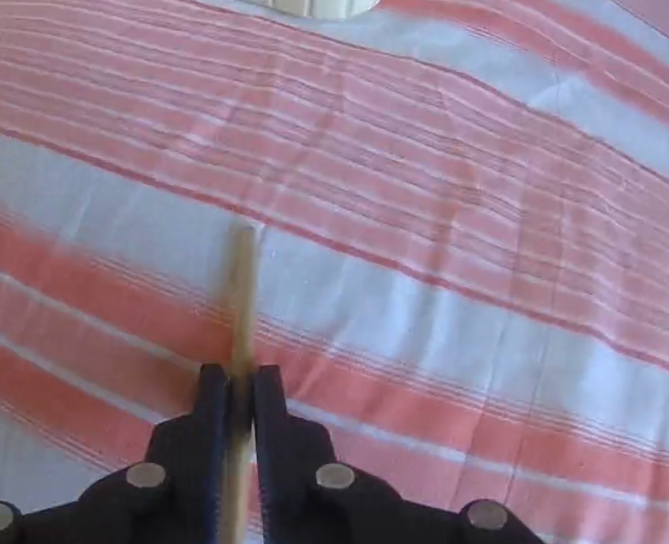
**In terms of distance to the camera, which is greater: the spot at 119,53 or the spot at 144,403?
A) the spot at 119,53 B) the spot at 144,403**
A

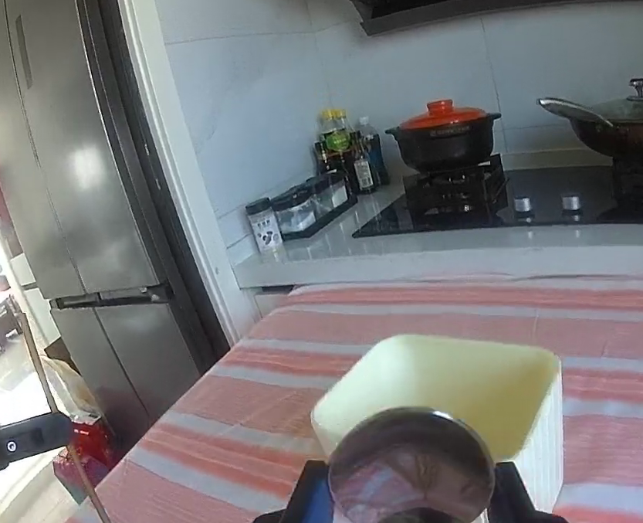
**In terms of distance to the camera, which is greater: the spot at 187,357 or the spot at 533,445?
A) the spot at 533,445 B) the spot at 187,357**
B

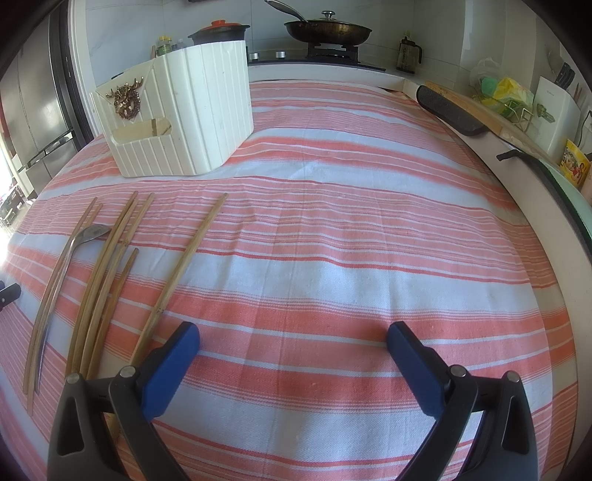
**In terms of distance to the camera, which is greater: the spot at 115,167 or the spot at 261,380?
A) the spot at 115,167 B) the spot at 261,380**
A

